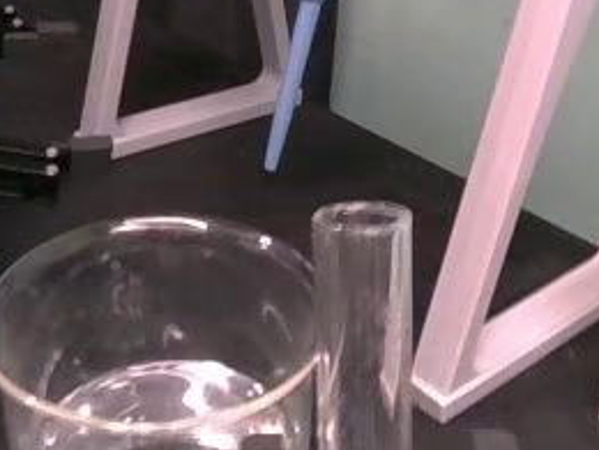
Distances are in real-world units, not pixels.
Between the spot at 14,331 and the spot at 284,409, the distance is 8.2cm.
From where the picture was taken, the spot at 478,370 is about 39.9cm away.
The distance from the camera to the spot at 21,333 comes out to 26.0cm.
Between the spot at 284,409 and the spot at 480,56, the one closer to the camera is the spot at 284,409.
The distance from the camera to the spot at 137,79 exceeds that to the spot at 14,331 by 41.1cm.
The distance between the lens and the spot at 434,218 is 52.9cm.
